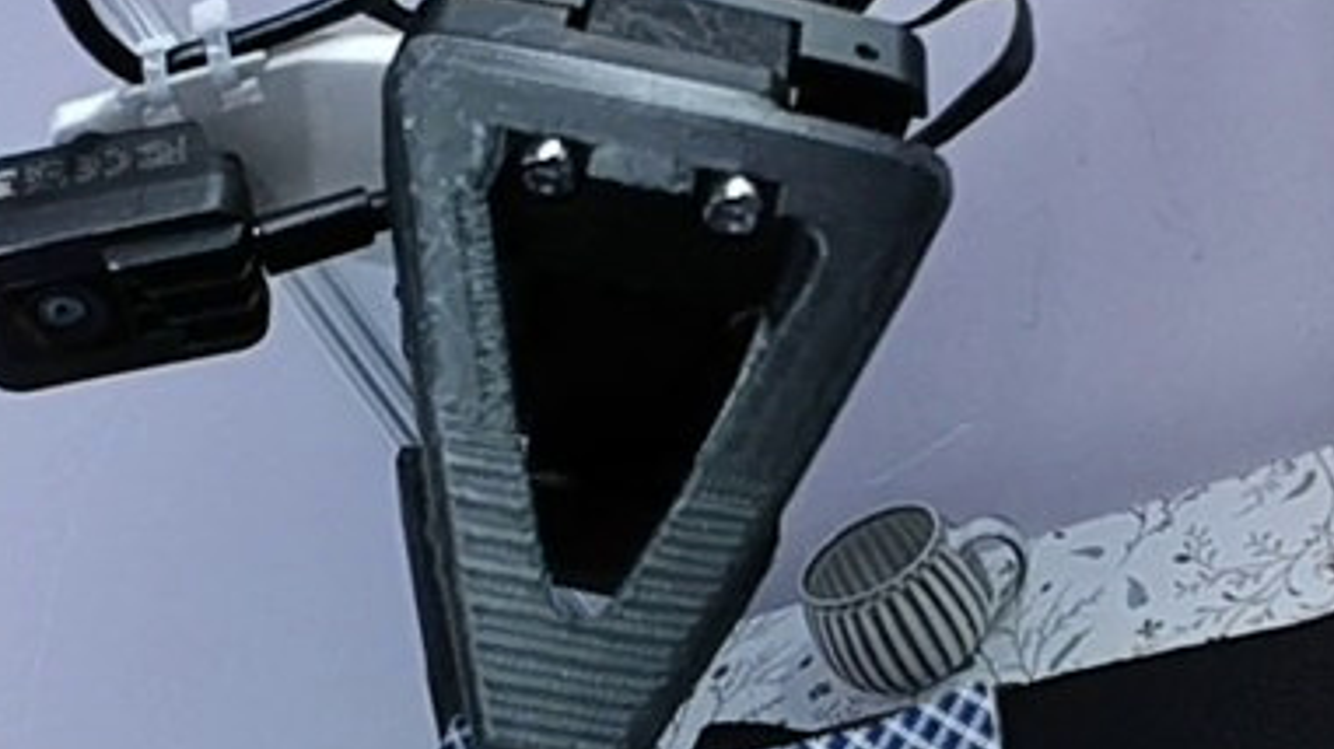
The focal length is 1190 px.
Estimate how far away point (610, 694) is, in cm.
11.1
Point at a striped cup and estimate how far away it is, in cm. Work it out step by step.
Position in the image: (905, 593)
Edges: (833, 668), (979, 522)
Size in the image = sqrt((979 - 833)^2 + (668 - 522)^2) = 206 px
Actual size: about 11.0 cm
Distance = focal length * actual size / size in the image = 1190 * 11.0 / 206 = 63.5 cm
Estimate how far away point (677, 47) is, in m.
0.13
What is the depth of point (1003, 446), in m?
0.75
